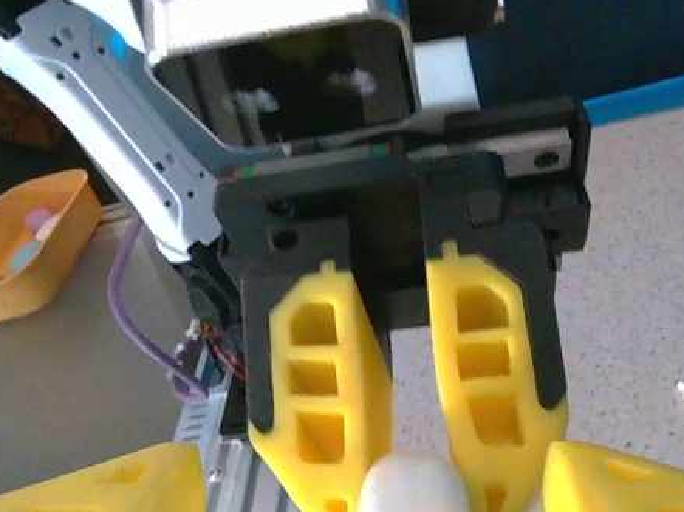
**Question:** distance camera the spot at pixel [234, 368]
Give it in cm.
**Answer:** approximately 54.1 centimeters

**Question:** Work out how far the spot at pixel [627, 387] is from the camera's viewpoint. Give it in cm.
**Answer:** approximately 42.9 centimeters

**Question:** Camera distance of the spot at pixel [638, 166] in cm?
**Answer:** approximately 59.7 centimeters

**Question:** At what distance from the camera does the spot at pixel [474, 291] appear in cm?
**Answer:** approximately 12.7 centimeters

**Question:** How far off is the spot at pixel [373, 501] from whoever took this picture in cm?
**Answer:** approximately 10.1 centimeters

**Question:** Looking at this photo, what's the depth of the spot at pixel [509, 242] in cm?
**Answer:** approximately 12.7 centimeters

